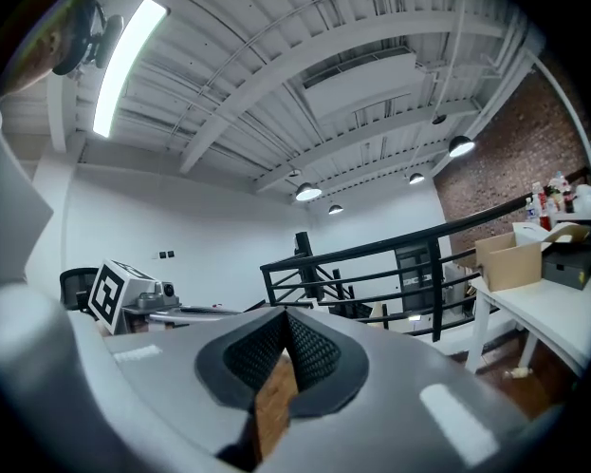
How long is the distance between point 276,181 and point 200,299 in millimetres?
2965

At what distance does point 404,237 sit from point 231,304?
9.146ft

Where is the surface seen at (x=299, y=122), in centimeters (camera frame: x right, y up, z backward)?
(8.3, 191.9, -204.7)

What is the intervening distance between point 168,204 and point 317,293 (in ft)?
9.235

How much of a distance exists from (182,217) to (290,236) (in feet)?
10.849

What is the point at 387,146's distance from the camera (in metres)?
3.120

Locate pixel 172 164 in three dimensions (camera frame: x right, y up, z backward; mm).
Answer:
(-2063, 1213, -1776)

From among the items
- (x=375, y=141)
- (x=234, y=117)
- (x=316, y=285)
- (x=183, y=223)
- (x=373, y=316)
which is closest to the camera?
(x=316, y=285)

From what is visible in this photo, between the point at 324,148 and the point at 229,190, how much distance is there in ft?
7.346

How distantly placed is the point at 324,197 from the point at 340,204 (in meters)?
0.780

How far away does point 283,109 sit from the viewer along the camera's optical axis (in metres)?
1.703

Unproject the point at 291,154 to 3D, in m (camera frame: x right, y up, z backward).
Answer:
(-0.071, 1.806, -2.888)

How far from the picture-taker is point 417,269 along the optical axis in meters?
0.833

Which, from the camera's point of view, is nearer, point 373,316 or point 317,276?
point 317,276

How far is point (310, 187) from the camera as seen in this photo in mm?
2536

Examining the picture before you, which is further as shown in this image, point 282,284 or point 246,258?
point 282,284

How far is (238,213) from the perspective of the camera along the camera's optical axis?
118.54 inches

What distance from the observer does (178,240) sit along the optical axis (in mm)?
1828

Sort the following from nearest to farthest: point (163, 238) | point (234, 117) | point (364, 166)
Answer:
point (234, 117), point (163, 238), point (364, 166)

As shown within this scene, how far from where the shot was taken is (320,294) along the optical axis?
230.9 cm

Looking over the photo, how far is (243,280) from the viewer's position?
276.7cm

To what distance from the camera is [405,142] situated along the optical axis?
2.982 m

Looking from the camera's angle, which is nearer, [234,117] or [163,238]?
[234,117]
